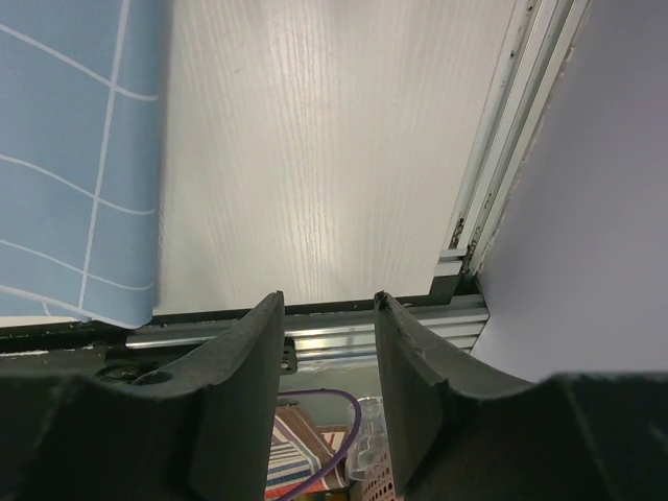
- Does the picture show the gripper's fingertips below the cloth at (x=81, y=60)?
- yes
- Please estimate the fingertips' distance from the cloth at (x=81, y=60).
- 18.5 centimeters
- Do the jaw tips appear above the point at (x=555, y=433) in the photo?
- yes
